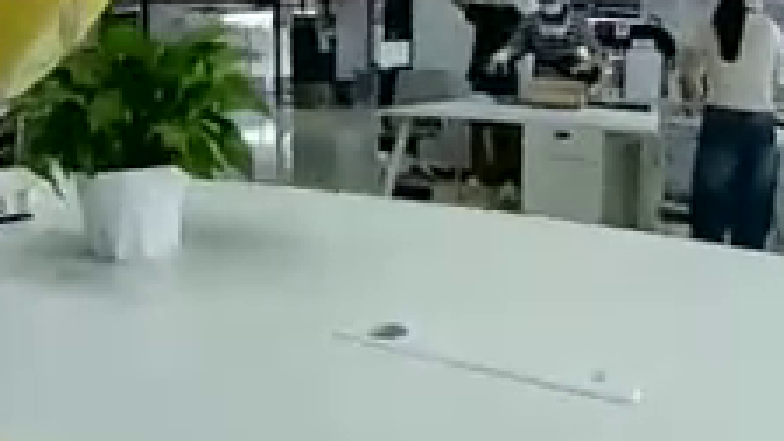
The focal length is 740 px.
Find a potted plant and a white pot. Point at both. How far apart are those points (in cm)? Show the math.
Potted plant: pixel (134, 117), depth ≈ 89.8 cm
White pot: pixel (134, 211), depth ≈ 95.4 cm
Offset in the image plane ≈ 11.6 cm
Depth offset = 95.4 - 89.8 = 5.6 cm
Straight-line distance = sqrt(offset in the image plane^2 + depth offset^2) = sqrt(11.6^2 + 5.6^2) = 12.9 cm
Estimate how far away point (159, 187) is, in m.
0.957
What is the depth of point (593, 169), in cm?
317.0
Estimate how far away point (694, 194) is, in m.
2.689
